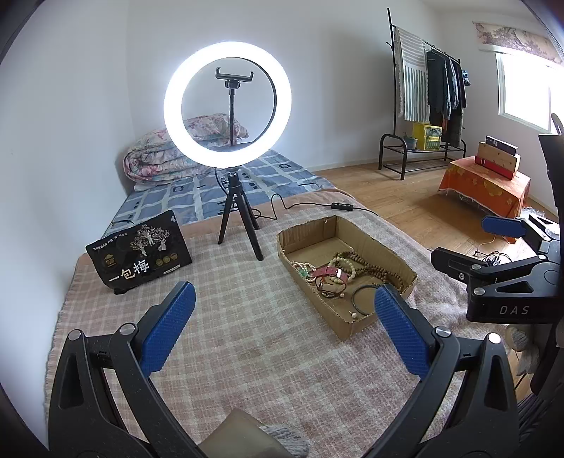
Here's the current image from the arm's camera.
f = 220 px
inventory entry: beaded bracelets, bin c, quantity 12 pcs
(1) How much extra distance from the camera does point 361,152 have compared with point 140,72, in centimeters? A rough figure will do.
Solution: about 105 cm
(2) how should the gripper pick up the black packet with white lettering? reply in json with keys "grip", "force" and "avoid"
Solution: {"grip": "pinch it by an edge or corner", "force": "light", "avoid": "squeezing the middle, which could crush what's inside or burst it"}
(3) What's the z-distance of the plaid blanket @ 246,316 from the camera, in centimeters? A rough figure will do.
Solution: about 36 cm
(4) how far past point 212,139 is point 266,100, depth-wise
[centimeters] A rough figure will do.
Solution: about 47 cm
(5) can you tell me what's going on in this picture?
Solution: a robot's black arms with blue pads reach over a checked cloth in a bedroom-like space, with a lit ring light on a tripod, a black packet and an open box of jewelry.
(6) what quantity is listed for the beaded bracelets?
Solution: 12 pcs
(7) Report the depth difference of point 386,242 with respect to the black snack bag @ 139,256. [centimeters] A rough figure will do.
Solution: about 9 cm
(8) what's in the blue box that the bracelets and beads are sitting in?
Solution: the box is brown cardboard, not blue
